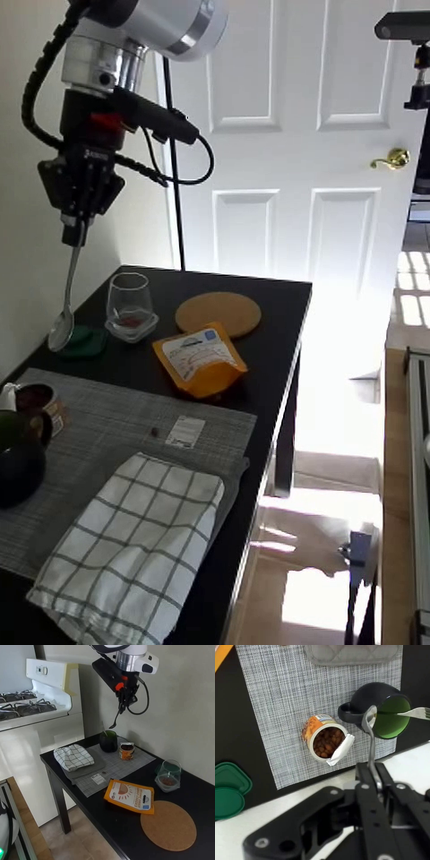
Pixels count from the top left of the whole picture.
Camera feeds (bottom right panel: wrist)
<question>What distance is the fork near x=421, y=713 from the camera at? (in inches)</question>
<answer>Looks like 15.4 inches.</answer>
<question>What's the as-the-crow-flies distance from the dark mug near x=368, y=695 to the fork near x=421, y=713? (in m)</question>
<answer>~0.100 meters</answer>
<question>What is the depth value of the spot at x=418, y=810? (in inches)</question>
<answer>I'd estimate 3.8 inches.</answer>
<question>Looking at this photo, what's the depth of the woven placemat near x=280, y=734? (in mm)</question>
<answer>Its depth is about 452 millimeters.</answer>
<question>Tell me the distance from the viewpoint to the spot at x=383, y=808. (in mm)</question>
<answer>99 millimeters, roughly.</answer>
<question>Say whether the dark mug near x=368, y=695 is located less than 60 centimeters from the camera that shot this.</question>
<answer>yes</answer>
